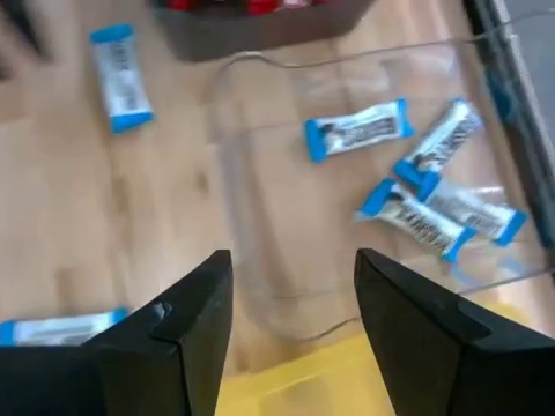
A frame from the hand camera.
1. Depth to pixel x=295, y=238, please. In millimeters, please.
315
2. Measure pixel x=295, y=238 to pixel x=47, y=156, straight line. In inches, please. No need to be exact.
8
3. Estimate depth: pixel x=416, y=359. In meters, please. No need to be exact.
0.08
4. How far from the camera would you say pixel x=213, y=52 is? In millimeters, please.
318
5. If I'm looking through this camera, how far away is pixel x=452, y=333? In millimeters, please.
65
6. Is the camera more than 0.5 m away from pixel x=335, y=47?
no
